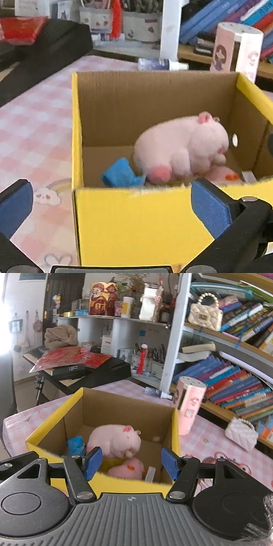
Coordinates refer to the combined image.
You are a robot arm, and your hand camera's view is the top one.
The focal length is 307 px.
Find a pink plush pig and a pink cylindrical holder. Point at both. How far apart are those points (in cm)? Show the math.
Pink plush pig: at (180, 144), depth ≈ 31.2 cm
Pink cylindrical holder: at (236, 50), depth ≈ 45.2 cm
Offset across the image ≈ 18.2 cm
Depth offset = 45.2 - 31.2 = 14.0 cm
Total distance = √(offset across the image² + depth offset²) = √(18.2² + 14.0²) = 23.0 cm
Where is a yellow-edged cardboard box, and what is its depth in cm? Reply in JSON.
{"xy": [145, 220], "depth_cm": 21.9}
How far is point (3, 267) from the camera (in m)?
0.061
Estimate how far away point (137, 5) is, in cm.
87.0
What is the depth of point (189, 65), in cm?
73.3
